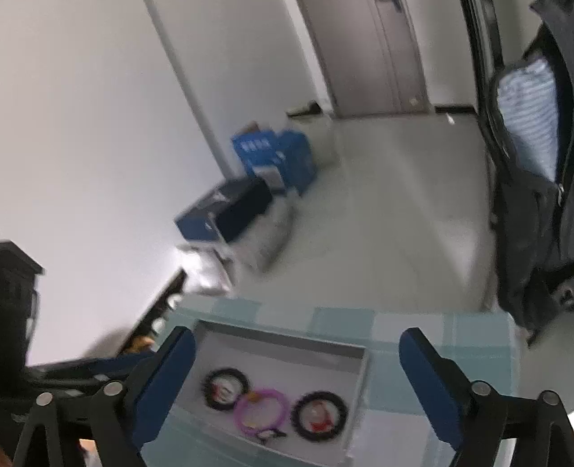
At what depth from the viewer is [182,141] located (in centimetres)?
112.6

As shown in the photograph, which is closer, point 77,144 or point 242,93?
point 77,144

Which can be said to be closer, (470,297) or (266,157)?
(470,297)

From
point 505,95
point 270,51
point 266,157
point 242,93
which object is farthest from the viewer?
point 270,51

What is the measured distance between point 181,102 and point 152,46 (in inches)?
12.29

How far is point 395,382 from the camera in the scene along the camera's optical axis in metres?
0.21

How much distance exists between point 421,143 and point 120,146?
1.60 m

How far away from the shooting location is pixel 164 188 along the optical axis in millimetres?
1070

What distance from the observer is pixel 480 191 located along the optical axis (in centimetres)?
99.2

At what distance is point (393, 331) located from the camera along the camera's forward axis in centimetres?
25.4

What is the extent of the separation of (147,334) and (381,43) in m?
2.41

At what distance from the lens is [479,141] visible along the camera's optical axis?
4.355 feet

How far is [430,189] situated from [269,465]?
122.9cm

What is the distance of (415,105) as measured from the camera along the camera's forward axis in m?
1.93

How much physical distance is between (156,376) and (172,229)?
113.0cm

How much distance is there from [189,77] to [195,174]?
0.49 m

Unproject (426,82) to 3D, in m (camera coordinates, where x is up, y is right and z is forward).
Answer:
(1.217, 1.075, 1.745)

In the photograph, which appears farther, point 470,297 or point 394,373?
point 470,297

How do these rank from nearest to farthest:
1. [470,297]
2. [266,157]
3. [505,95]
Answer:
[505,95] → [470,297] → [266,157]

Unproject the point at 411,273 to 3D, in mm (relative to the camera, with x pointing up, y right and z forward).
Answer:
(-125, 401, 825)

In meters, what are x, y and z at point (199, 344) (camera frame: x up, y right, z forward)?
(-0.119, -0.097, 0.273)

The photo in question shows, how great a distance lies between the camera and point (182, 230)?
110.8cm

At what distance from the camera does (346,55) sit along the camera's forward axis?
1.91m
